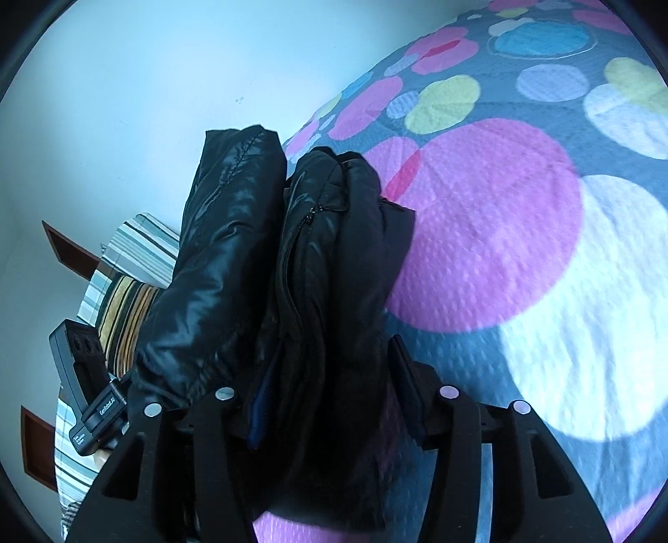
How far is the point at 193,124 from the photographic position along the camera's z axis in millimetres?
579

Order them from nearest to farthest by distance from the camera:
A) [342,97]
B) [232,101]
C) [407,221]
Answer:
[407,221] → [342,97] → [232,101]

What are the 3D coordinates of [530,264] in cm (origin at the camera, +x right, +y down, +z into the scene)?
(9.5, -0.8, 10.1)

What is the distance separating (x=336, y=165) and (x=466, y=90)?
7.50 inches

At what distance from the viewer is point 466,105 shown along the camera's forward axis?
0.18 m

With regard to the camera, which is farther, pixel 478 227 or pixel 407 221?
pixel 407 221

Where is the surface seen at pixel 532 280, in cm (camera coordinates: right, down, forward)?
(9.3, 0.0, 9.8)

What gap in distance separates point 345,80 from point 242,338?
2.070 ft

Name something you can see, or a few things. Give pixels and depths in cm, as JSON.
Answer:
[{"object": "striped pillow", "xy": [125, 293], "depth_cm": 74.4}, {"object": "jacket", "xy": [251, 259], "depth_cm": 11.4}]

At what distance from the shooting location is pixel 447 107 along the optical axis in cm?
19.8

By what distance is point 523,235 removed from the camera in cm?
10.9

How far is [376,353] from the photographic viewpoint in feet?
0.33

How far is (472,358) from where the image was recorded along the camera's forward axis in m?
0.11

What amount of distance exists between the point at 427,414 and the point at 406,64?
19.10 inches

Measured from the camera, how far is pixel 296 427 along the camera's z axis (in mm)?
90

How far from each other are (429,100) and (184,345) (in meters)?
0.31

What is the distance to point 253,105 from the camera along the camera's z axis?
0.55 metres

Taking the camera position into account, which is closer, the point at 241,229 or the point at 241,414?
the point at 241,414
